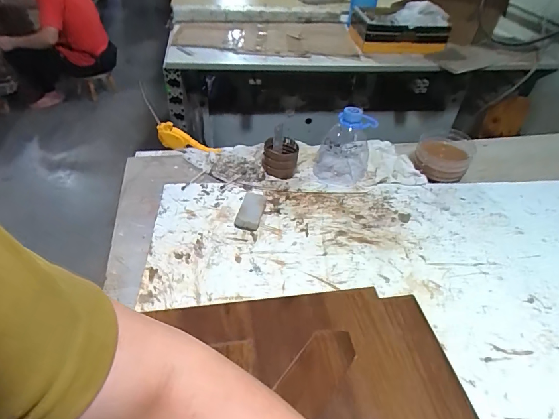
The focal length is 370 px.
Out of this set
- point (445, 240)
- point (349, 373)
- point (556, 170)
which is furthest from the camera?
point (556, 170)

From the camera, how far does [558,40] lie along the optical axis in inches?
48.62

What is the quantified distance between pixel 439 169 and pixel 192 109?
1.115 meters

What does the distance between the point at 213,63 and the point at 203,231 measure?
2.691 ft

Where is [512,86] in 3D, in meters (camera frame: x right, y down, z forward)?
(0.839, -0.444, 1.334)

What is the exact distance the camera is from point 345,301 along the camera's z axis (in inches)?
14.71

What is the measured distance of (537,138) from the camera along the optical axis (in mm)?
846

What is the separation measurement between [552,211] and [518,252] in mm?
148

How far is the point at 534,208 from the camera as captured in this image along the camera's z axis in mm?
660

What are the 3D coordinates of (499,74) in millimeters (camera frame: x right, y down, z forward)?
(769, -471, 1292)

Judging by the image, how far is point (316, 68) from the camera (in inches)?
51.61

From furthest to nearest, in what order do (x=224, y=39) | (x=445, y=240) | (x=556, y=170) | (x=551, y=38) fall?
(x=224, y=39) > (x=551, y=38) > (x=556, y=170) > (x=445, y=240)

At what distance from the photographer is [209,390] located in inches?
8.85

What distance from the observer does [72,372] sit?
0.590 feet

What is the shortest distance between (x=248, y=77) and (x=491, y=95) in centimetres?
91.1

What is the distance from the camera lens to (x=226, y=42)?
58.03 inches

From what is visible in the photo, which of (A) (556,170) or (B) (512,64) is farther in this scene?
(B) (512,64)

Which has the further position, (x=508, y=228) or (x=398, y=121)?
(x=398, y=121)

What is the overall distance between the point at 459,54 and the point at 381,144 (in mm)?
713

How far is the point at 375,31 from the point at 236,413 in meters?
1.300

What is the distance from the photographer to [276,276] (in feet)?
1.709

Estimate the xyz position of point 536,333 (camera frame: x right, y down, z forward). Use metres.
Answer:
(0.332, 0.160, 0.478)

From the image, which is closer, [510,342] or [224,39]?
[510,342]
